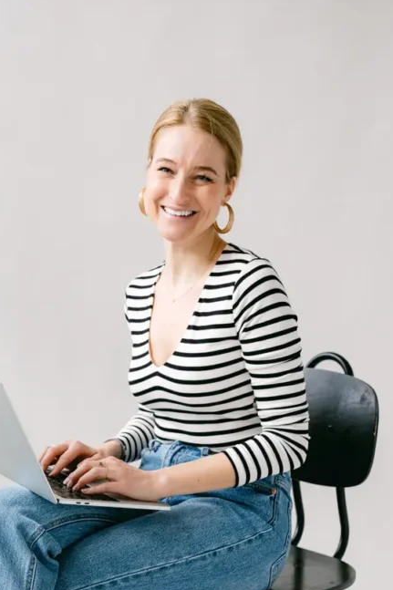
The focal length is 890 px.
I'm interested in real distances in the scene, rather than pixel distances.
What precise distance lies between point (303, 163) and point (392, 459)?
85 cm

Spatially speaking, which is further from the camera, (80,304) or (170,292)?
(80,304)

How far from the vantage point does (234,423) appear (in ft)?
5.00

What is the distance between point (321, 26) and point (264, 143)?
0.33m

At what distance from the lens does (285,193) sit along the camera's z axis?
2.43 meters

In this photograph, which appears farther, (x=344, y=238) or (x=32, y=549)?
(x=344, y=238)

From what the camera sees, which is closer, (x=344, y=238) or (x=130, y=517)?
(x=130, y=517)

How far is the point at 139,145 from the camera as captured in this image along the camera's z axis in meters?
2.41

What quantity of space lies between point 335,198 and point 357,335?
38 centimetres

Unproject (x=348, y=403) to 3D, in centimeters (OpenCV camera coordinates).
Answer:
(29, 21, 169)

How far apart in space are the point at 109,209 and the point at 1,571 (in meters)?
1.36

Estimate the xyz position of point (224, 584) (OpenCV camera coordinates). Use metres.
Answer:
(0.04, 0.45, 1.35)

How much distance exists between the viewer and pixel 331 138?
7.96ft

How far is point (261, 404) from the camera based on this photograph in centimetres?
147

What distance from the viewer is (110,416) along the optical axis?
8.04 ft

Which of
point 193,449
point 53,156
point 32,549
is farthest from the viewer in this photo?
point 53,156

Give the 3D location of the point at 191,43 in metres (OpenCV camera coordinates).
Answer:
(-0.01, -0.66, 2.40)

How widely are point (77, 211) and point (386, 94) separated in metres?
0.88

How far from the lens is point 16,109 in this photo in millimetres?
2384

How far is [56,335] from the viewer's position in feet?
7.94

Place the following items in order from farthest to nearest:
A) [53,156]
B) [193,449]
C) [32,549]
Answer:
[53,156]
[193,449]
[32,549]

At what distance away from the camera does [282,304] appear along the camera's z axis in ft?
4.84

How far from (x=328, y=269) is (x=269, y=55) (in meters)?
0.59
